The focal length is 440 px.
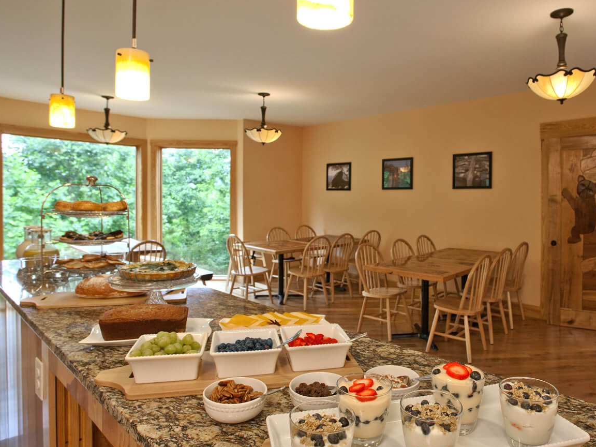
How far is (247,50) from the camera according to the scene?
380 centimetres

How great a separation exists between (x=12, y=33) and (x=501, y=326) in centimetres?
505

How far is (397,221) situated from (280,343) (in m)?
5.22

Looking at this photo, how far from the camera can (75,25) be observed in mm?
3333

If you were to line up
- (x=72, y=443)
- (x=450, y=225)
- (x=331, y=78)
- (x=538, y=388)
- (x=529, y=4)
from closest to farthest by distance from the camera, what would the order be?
(x=538, y=388)
(x=72, y=443)
(x=529, y=4)
(x=331, y=78)
(x=450, y=225)

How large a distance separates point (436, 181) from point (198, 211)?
12.3 ft

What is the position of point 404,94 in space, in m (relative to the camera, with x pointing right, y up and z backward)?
(1.26, 1.52, -5.11)

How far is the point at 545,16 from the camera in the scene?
285 centimetres

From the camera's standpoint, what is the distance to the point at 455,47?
3503 mm

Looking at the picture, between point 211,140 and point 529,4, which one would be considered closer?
point 529,4

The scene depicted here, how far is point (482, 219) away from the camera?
5168 mm

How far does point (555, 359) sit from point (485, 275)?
92 cm

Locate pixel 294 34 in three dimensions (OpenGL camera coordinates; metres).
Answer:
(-0.02, 1.43, -3.37)

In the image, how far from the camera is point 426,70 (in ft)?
13.6

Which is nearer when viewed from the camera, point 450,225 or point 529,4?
point 529,4

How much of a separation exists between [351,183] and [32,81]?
4.25m

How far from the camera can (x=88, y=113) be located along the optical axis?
21.3 ft

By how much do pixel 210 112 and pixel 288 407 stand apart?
597cm

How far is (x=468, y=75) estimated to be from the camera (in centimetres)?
424

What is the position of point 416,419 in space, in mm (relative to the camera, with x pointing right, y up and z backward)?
(193, -320, -693)

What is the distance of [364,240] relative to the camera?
484 cm

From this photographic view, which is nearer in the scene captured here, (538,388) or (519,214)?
(538,388)

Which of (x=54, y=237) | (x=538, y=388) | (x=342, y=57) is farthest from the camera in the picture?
(x=54, y=237)
